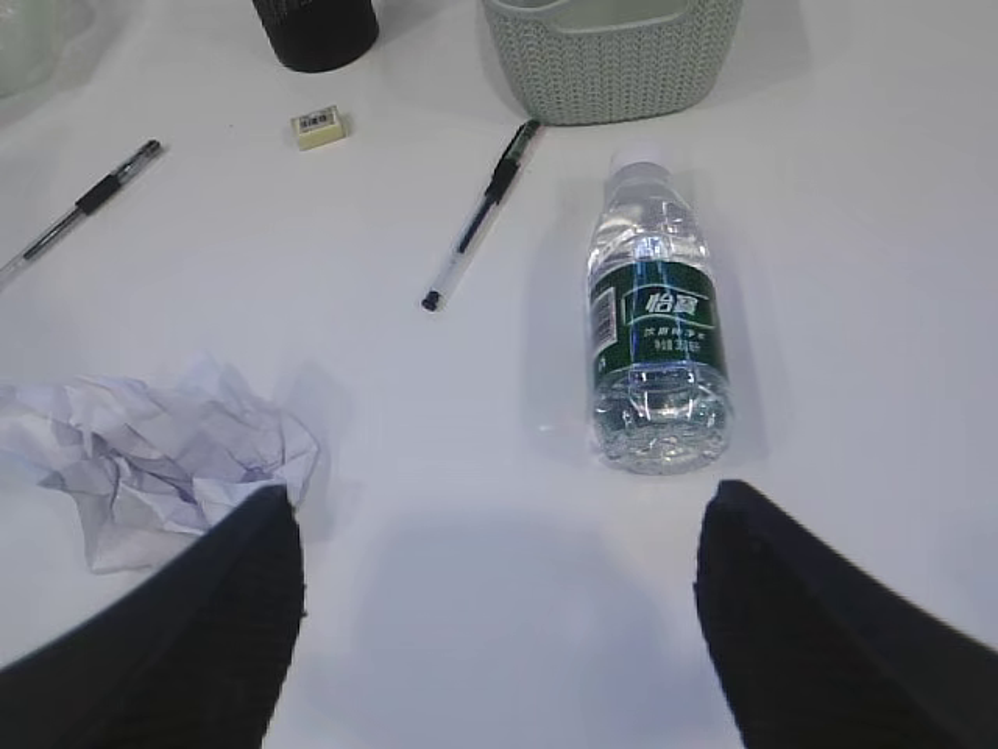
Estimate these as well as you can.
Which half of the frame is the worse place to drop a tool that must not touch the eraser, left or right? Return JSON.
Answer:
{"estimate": "left"}
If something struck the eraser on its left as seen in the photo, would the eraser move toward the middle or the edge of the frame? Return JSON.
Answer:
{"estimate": "the middle"}
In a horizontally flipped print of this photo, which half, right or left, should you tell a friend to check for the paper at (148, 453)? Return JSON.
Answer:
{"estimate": "right"}
